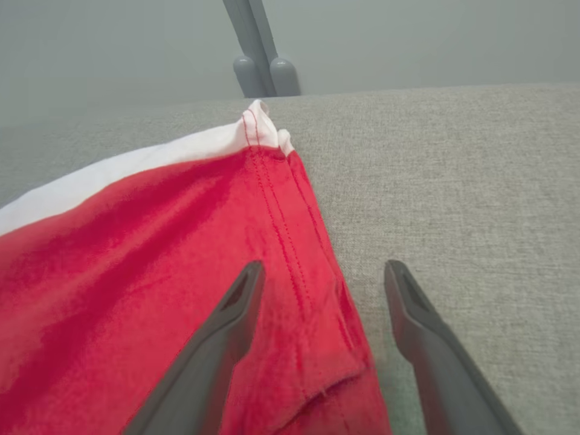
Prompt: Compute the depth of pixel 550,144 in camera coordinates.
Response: around 5.5 inches

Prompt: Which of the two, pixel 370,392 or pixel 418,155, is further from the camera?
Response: pixel 418,155

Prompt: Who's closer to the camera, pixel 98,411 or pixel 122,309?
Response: pixel 98,411

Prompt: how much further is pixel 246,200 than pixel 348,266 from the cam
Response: around 1.0 inches

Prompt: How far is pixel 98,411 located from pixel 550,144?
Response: around 9.1 inches

